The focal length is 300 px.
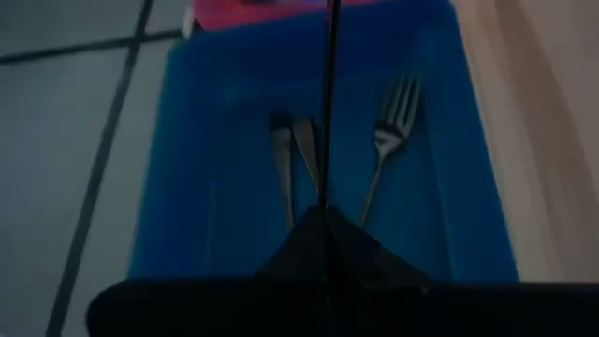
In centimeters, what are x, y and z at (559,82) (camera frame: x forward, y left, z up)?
(20.9, -18.0, 6.2)

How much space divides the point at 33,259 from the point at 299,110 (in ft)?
5.277

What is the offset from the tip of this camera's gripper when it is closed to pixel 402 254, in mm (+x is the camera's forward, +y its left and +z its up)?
(83, -54, -34)

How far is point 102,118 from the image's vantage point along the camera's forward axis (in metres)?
1.490

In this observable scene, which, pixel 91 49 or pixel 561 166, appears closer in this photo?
pixel 561 166

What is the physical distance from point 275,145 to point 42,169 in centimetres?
174.9

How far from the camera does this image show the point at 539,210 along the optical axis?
0.609ft

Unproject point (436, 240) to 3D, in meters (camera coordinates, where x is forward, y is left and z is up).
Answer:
(0.191, -0.085, -0.043)

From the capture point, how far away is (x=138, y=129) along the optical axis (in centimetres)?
139.9

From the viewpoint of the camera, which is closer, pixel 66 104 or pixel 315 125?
pixel 315 125

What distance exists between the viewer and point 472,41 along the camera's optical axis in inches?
9.28

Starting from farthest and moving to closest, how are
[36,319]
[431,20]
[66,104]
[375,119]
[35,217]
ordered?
[66,104] → [35,217] → [36,319] → [375,119] → [431,20]

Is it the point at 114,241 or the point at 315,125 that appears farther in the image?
the point at 114,241

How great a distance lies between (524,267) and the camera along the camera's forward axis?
177 millimetres

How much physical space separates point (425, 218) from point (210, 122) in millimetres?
178

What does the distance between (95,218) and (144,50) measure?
89.6 centimetres

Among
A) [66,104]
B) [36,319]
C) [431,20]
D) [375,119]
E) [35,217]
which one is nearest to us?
[431,20]

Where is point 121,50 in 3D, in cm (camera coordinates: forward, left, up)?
(163.5, 98.4, 66.2)

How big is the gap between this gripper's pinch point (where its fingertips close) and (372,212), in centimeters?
10.4

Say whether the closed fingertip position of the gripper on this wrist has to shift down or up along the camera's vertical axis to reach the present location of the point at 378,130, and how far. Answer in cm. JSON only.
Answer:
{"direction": "up", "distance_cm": 4.9}

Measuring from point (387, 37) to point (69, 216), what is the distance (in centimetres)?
158.3

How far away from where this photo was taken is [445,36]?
179 millimetres

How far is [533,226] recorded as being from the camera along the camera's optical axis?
18.3 cm

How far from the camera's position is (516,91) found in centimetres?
21.4

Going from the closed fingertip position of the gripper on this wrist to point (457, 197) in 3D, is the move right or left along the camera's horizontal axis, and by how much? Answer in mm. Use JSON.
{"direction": "right", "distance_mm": 80}

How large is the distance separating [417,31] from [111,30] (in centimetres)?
205.0

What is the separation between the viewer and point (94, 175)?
4.499 feet
